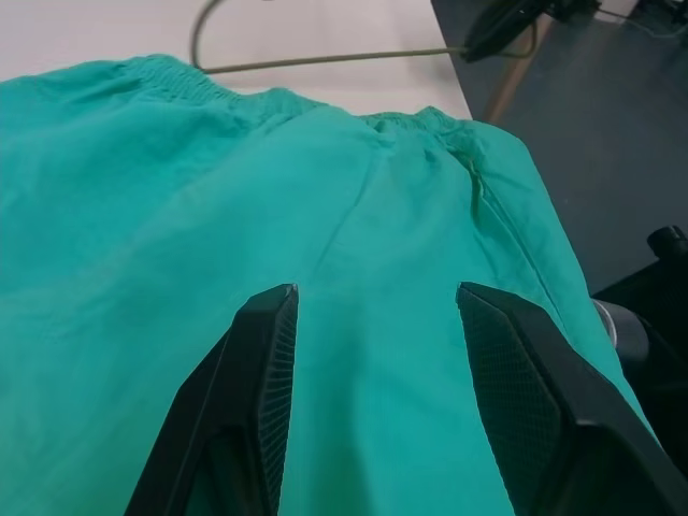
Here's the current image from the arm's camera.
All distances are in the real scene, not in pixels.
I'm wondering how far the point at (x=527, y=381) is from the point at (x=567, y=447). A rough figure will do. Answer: Approx. 12 millimetres.
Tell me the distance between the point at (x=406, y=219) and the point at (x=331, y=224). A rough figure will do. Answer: Approx. 40 millimetres.
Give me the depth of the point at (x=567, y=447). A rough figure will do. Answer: Approx. 60 millimetres.
